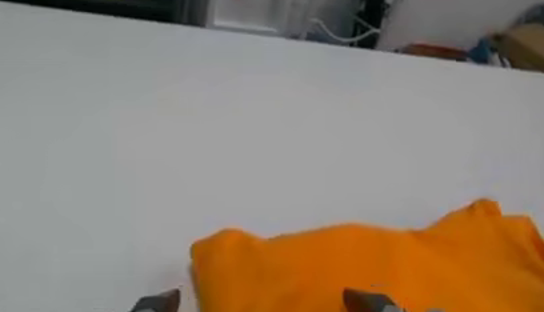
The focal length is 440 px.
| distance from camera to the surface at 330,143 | 42 cm |
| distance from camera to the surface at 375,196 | 37 cm |
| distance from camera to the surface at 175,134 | 37 cm |
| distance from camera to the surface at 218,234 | 26 cm |
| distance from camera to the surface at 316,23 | 205 cm |
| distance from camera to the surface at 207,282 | 24 cm |
